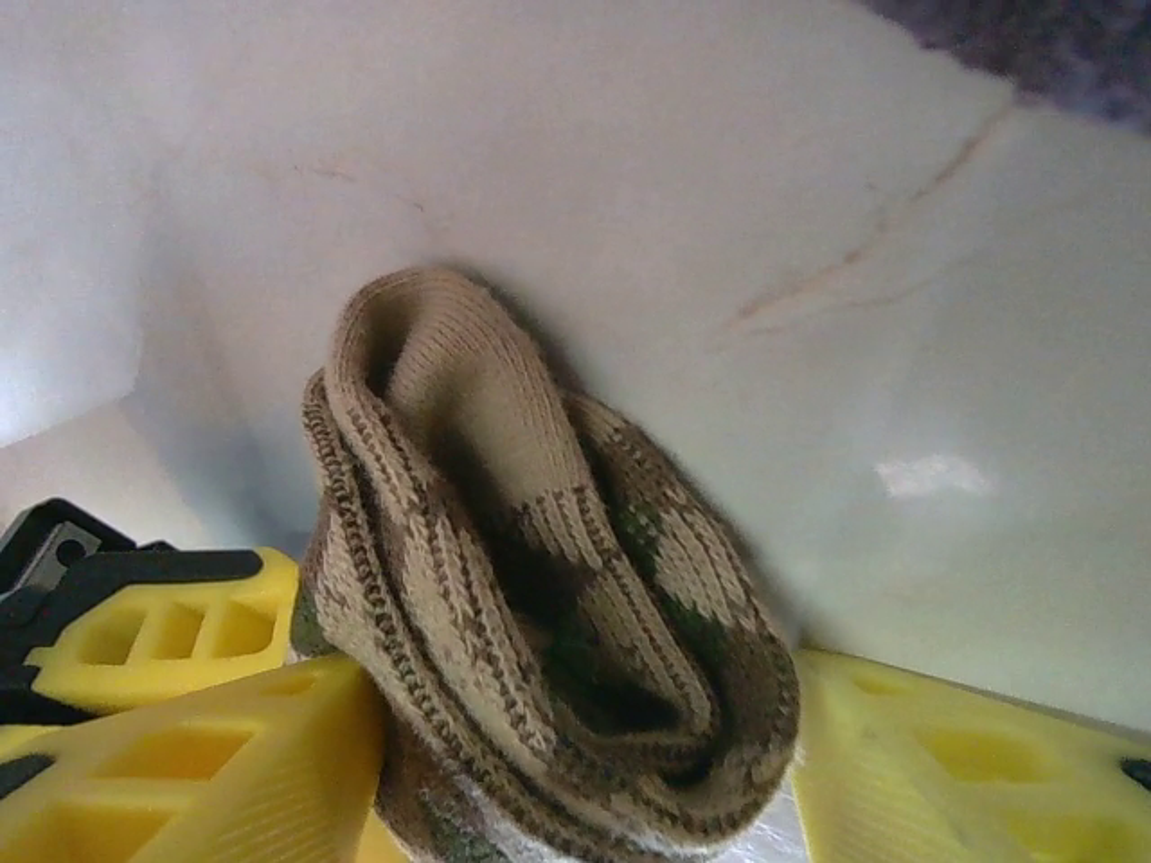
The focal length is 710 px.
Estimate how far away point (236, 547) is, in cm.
20.8
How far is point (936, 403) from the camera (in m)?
0.063
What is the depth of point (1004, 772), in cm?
6.9
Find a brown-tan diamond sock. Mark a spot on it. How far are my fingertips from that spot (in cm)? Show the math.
Where the fingertips would meet: at (582, 684), depth ≈ 9.4 cm
Brown-tan diamond sock: at (558, 621), depth ≈ 8.5 cm
Forward = object depth - fingertip depth = 8.5 - 9.4 = -0.9 cm
Right of the fingertips ≈ -0.3 cm
Down from the fingertips ≈ -1.1 cm
Distance = √(forward² + right² + down²) = √((-0.9)² + (-0.3)² + (-1.1)²) = 1.5 cm
